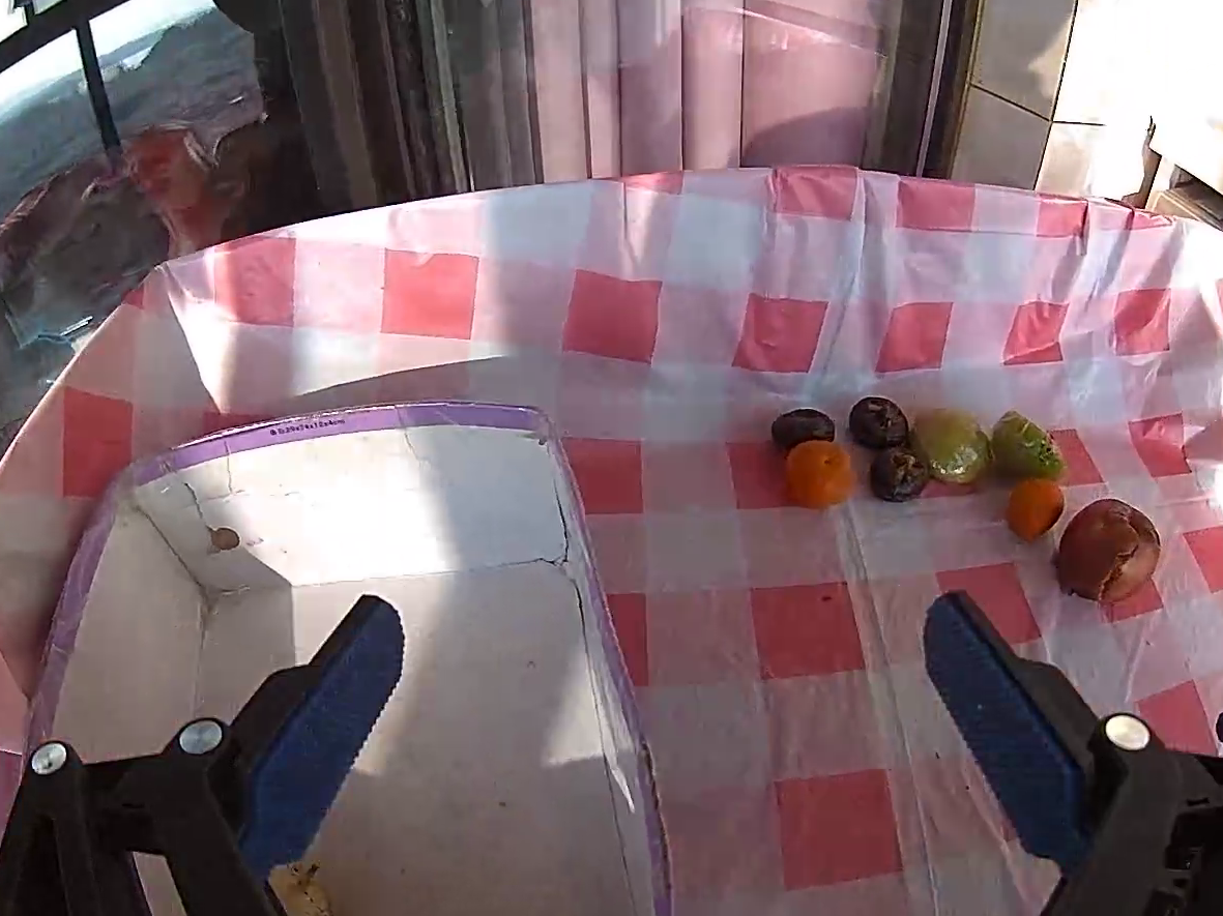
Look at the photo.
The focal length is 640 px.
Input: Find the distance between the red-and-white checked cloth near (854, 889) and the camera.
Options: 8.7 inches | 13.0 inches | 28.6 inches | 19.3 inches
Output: 8.7 inches
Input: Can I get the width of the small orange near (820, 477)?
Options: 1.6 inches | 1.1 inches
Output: 1.6 inches
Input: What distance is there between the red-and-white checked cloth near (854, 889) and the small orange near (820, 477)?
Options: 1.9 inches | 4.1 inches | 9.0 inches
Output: 9.0 inches
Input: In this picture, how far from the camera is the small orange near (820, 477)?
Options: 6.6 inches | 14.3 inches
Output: 14.3 inches
